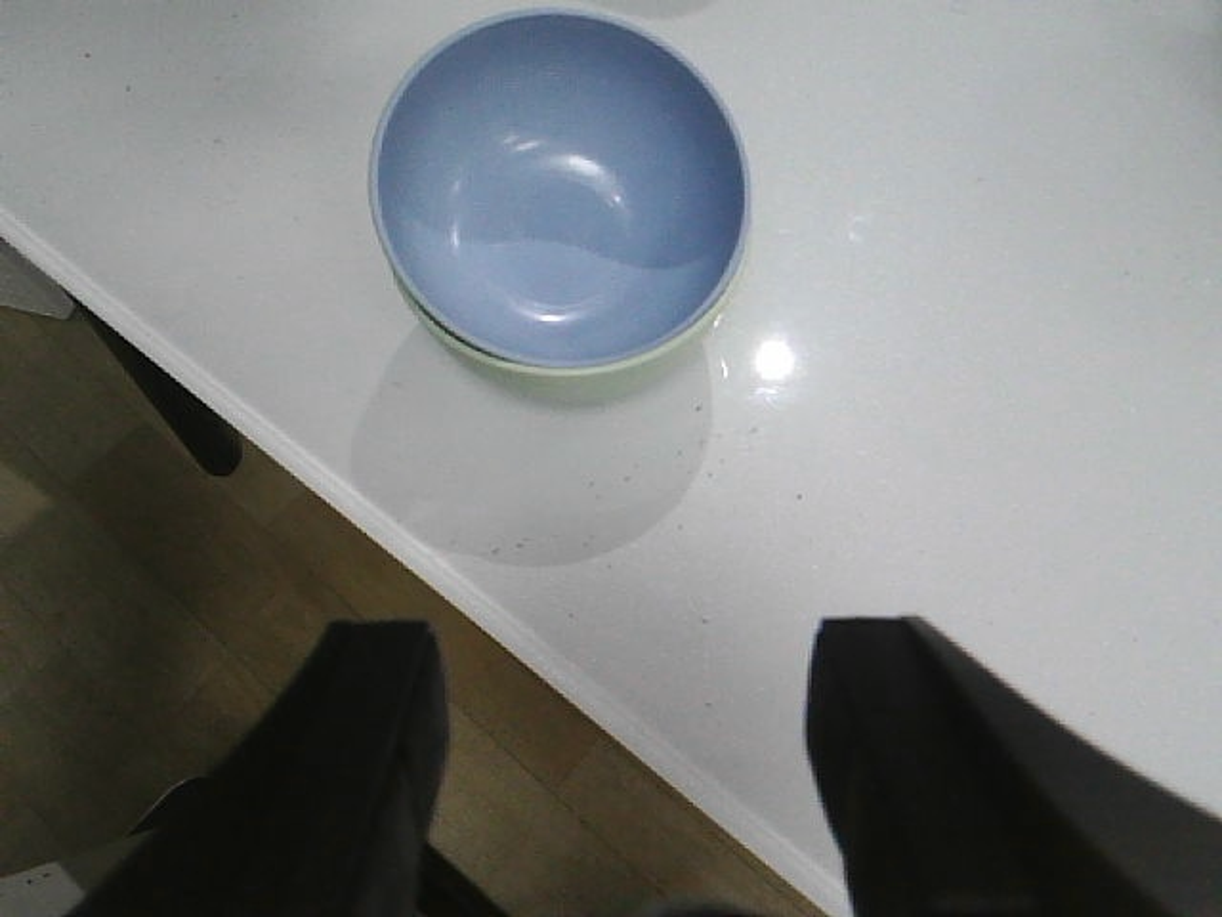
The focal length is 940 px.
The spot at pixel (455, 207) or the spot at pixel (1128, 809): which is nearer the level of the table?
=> spot at pixel (455, 207)
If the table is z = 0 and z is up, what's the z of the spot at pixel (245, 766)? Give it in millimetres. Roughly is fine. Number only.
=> 239
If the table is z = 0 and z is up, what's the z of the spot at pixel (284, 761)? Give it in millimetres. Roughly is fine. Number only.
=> 239
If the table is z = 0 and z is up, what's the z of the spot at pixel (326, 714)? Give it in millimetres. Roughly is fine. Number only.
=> 234
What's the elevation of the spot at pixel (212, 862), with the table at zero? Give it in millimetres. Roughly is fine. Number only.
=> 246
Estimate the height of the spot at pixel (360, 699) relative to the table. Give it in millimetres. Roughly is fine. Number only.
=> 233
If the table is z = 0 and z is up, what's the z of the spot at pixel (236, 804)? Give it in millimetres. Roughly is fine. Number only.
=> 242
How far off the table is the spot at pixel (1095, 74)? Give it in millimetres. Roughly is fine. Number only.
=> 0
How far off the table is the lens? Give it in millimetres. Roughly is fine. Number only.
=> 326
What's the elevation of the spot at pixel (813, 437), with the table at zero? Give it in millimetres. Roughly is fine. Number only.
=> 0
